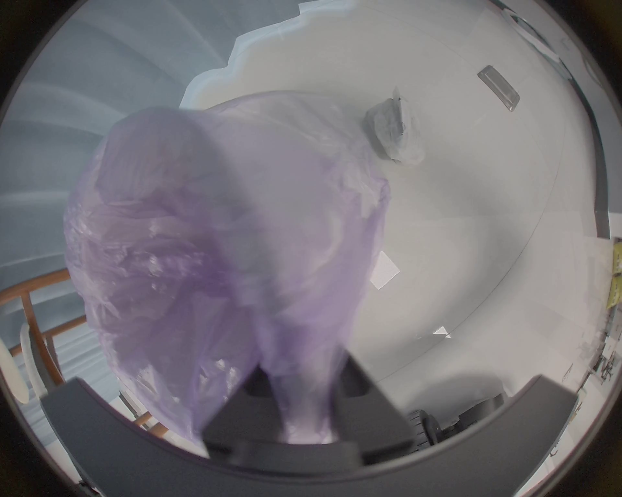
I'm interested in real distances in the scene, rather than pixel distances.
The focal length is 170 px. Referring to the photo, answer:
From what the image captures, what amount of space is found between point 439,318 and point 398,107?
32.8 centimetres

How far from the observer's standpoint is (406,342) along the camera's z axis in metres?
0.253

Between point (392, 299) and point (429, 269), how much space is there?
0.078 m

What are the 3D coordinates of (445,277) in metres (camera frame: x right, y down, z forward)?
(0.226, 0.047, 0.231)

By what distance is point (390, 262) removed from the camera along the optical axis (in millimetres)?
249

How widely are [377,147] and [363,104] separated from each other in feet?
0.292

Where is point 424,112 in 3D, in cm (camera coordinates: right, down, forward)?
(20.2, -24.2, 20.7)

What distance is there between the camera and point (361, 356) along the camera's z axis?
26.9 cm

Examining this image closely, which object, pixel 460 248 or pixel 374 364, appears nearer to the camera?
pixel 460 248

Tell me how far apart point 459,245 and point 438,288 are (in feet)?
0.267

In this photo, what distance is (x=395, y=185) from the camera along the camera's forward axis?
23.5cm

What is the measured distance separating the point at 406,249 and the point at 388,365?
0.226m

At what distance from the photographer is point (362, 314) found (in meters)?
0.263

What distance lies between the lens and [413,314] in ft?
0.810

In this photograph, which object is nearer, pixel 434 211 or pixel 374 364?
pixel 434 211

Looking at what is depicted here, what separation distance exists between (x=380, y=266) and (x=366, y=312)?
8.0 cm

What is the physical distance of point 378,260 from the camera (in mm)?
253

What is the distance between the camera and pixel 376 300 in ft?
0.845

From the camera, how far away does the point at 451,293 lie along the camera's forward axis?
23.1 centimetres

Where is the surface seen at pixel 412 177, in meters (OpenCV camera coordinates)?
(0.163, -0.114, 0.228)
